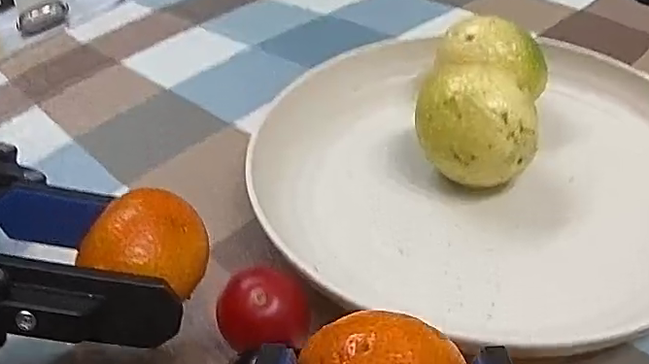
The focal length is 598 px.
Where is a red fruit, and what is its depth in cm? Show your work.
Pixel: (263, 309)
Opposite edges: (215, 313), (309, 302)
Size in pixels = √((309 - 215)² + (313 - 302)²) = 95 px
True size ≈ 2.9 cm
Distance = focal length × true size / size in pixels = 598 × 2.9 / 95 = 18.3 cm
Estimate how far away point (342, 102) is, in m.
0.285
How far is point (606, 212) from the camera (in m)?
0.235
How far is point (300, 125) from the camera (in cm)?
26.4
